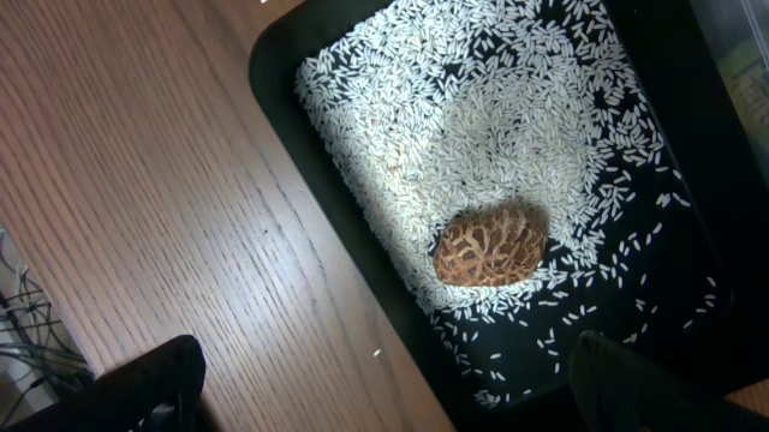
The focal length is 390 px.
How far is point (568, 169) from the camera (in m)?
0.218
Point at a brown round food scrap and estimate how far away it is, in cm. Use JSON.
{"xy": [489, 245], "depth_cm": 20.7}
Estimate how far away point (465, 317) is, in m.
0.241
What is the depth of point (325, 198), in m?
0.226
